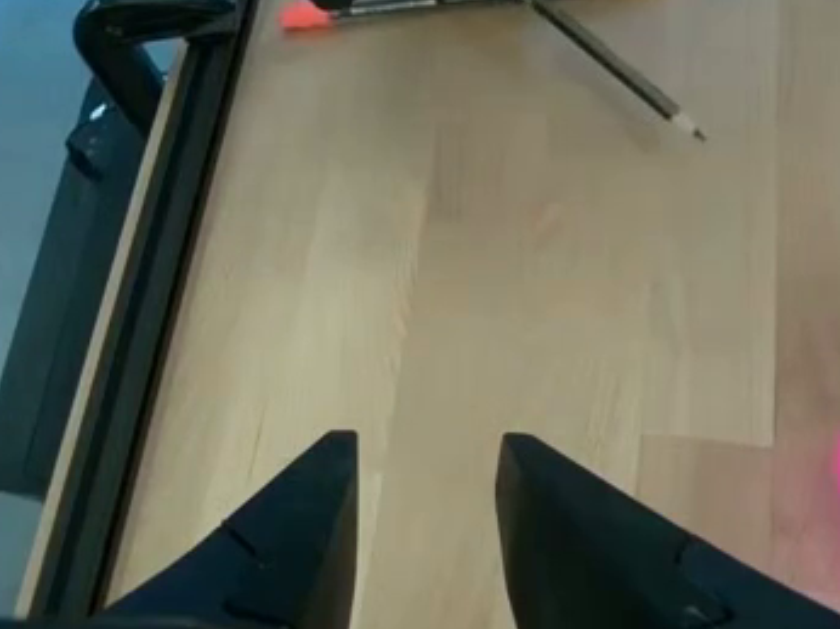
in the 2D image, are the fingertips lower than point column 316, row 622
no
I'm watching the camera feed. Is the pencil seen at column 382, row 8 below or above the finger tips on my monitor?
above
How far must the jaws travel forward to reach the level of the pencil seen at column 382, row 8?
307 millimeters
